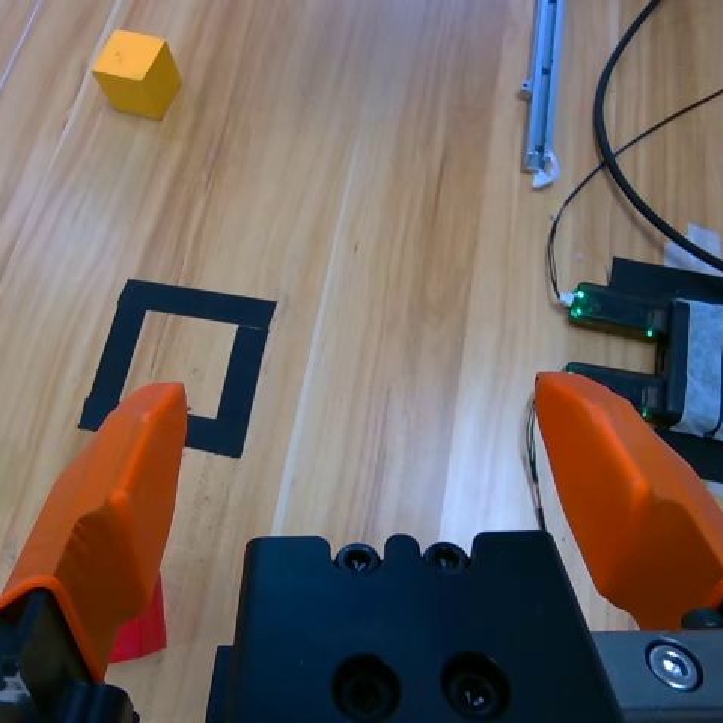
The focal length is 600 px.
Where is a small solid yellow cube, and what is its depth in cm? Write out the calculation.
Position in the image: (137, 74)
Endpoints: (96, 64), (179, 83)
Size in pixels = √((179 - 96)² + (83 - 64)²) = 85 px
True size ≈ 5.8 cm
Distance = focal length · true size / size in pixels = 600 · 5.8 / 85 = 40.9 cm
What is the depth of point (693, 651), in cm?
7.0
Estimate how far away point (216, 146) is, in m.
0.42
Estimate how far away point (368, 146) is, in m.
0.41
